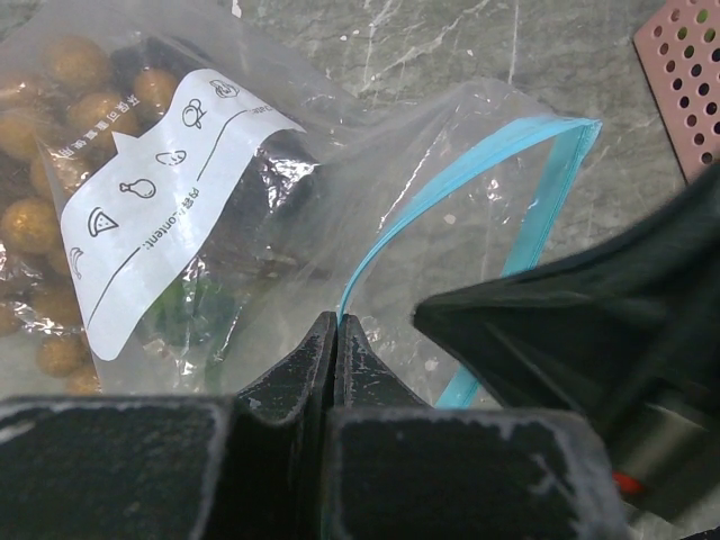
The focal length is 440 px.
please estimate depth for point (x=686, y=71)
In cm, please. 31.1 centimetres.
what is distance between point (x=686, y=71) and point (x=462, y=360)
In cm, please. 29.5 centimetres.
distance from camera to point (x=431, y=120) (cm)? 29.9 centimetres.
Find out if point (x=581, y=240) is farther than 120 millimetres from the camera Yes.
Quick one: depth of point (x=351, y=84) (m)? 0.294 metres.
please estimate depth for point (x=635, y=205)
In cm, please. 31.8 centimetres.
